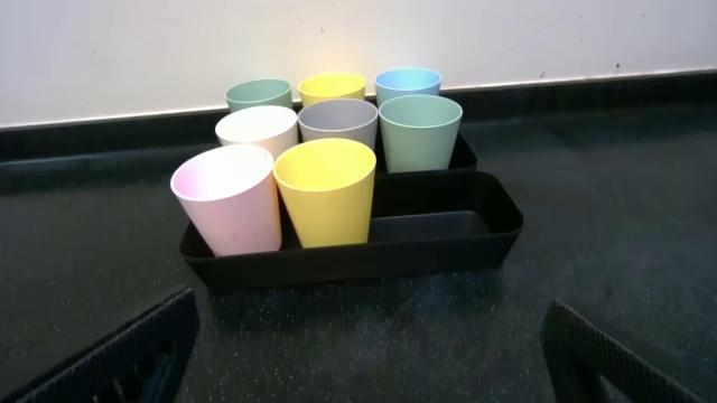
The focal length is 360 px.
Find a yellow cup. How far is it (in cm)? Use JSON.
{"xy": [325, 168], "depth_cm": 30.3}
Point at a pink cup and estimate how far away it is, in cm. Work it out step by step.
Location: (222, 184)
Edges: (219, 147), (231, 254)
Size in the image = √((231 − 219)² + (254 − 147)²) = 108 px
Physical size ≈ 8.7 cm
Distance from the camera = focal length × physical size ÷ size in the image = 360 × 8.7 ÷ 108 = 29.0 cm
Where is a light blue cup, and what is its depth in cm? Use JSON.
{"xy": [411, 80], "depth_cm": 43.8}
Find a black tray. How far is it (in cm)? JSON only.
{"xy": [446, 222], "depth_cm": 33.3}
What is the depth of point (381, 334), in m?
0.249
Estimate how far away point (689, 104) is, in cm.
49.1
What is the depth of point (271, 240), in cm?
29.0
